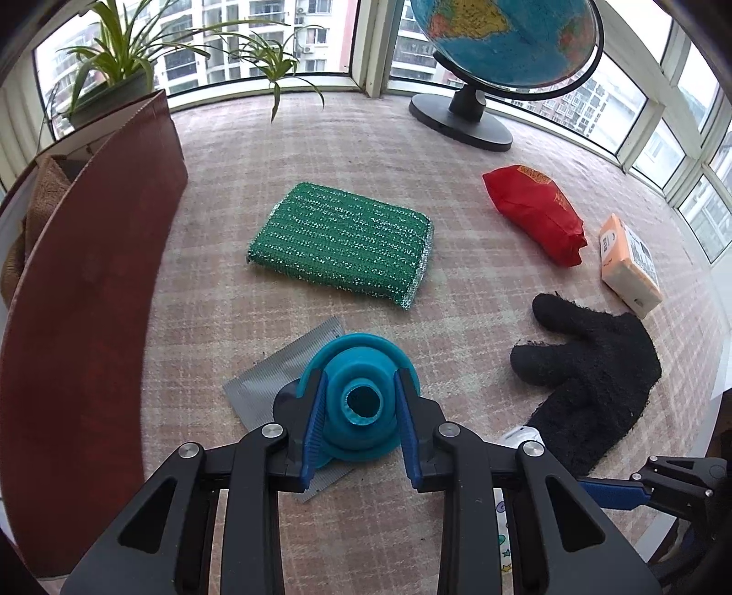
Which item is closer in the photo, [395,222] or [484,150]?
[395,222]

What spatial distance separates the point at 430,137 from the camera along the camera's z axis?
311 millimetres

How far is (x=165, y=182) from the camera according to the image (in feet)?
0.566

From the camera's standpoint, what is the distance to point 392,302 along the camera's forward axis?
179 millimetres

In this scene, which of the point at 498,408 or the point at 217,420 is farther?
the point at 498,408

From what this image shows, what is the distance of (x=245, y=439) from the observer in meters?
0.073

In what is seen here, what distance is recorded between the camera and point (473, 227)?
22.9 centimetres

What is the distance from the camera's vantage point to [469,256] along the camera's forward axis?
20.9cm

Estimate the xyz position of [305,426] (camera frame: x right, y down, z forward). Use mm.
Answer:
(-18, 39, 82)

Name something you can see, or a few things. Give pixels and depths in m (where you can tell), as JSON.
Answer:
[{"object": "green sponge", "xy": [342, 242], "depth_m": 0.177}, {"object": "teal funnel", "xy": [362, 392], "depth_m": 0.117}, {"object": "flat grey packet", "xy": [271, 380], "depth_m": 0.143}, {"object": "red bag", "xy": [534, 209], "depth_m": 0.208}, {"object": "orange pack", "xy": [629, 260]}, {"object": "checked cloth", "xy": [366, 183], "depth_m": 0.240}]

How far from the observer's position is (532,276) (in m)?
0.210

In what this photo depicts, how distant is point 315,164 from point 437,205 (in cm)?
12.3

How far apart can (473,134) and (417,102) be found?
107 mm

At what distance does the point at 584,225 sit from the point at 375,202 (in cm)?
29.9

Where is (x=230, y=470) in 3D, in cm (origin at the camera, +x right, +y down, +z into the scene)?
(-3.8, 4.8, 6.4)

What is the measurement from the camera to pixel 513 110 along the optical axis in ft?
1.457

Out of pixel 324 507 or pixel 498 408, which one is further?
pixel 498 408

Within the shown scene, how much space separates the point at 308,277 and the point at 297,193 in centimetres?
7.2
